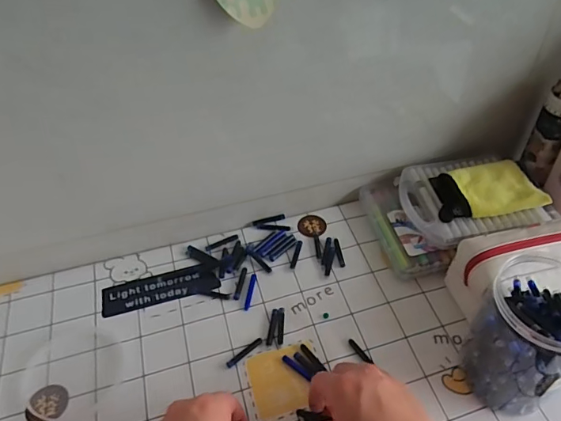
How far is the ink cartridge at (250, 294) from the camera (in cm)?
56.0
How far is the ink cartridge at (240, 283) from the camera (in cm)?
56.7
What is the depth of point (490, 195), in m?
0.594
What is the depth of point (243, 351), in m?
0.502
